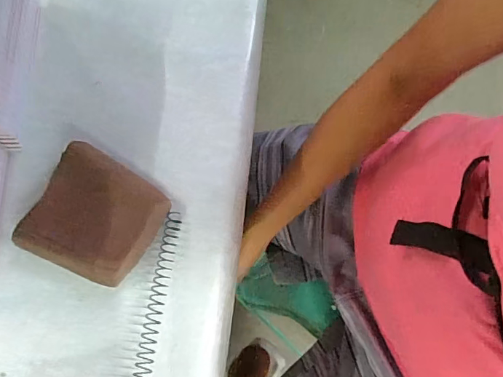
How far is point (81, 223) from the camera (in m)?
0.306
